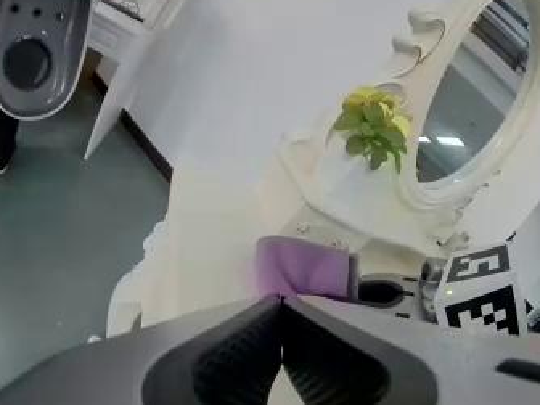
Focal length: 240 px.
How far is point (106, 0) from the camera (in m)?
1.07
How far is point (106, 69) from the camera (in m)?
1.71
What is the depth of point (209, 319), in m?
0.08
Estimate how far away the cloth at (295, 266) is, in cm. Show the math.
Physical size ≈ 11.2 cm
Opposite edges: (254, 264), (358, 271)
Apparent size = √((358 − 254)² + (271 − 264)²) = 104 px
Distance from the camera = focal length × physical size ÷ apparent size = 240 × 11.2 ÷ 104 = 25.8 cm
